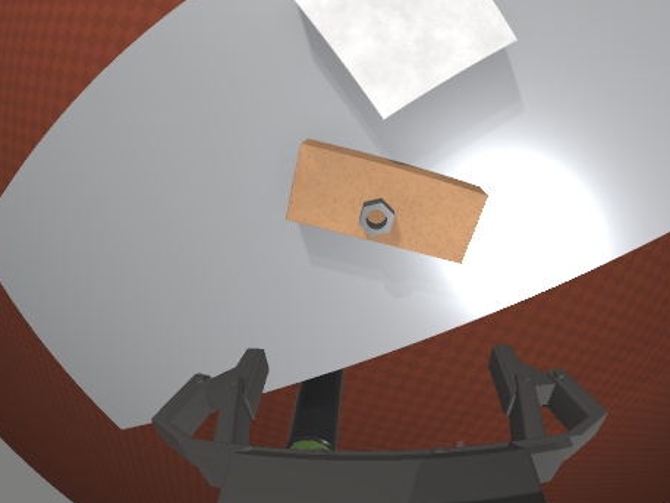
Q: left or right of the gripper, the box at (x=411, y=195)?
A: right
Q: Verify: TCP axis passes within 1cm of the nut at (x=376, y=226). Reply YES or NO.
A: NO
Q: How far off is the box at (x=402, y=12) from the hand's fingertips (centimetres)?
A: around 30.2cm
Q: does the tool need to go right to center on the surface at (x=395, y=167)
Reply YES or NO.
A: YES
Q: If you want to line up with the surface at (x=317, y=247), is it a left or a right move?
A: left
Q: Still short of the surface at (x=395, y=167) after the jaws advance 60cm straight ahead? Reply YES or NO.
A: NO
